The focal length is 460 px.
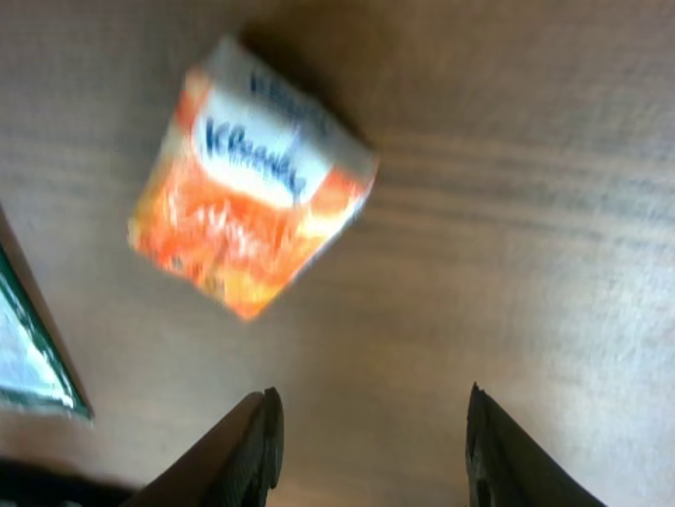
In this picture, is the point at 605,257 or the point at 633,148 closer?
the point at 633,148

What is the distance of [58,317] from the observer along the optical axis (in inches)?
9.65

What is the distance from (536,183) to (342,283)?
80mm

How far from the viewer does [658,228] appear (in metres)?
0.130

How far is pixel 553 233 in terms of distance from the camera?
0.458 feet

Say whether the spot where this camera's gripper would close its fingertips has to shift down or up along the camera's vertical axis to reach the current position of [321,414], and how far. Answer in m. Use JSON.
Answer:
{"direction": "down", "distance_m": 0.051}

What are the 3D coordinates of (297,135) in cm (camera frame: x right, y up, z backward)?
(-1.0, 2.9, -11.2)

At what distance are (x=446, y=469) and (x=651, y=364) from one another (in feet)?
0.429

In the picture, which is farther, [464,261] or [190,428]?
[190,428]

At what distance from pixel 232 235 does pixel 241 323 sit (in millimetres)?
87

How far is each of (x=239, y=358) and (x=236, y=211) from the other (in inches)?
4.83

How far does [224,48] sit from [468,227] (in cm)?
8.9

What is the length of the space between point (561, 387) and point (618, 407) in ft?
0.085

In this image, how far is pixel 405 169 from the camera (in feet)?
0.455

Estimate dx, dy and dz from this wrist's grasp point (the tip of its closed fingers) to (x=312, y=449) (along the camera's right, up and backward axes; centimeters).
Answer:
(-1.9, -8.3, -17.9)

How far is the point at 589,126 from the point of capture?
11.6 centimetres

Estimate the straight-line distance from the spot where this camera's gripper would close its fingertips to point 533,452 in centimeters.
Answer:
3.7

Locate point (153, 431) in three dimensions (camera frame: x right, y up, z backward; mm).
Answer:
(-123, -119, -312)

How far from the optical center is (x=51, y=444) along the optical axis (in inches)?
14.83

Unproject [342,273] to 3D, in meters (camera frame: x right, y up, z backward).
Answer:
(0.002, -0.008, -0.174)

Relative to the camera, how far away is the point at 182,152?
120mm

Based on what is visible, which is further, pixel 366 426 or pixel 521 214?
pixel 366 426

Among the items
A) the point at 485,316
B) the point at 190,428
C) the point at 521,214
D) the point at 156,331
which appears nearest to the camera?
the point at 521,214

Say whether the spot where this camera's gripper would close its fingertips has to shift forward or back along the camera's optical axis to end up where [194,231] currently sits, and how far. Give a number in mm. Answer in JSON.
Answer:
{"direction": "forward", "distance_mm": 40}

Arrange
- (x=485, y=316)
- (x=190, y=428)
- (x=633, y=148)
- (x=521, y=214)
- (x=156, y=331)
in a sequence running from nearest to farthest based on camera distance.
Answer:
(x=633, y=148) < (x=521, y=214) < (x=485, y=316) < (x=156, y=331) < (x=190, y=428)

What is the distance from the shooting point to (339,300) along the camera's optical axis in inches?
7.23

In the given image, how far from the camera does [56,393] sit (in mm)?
294
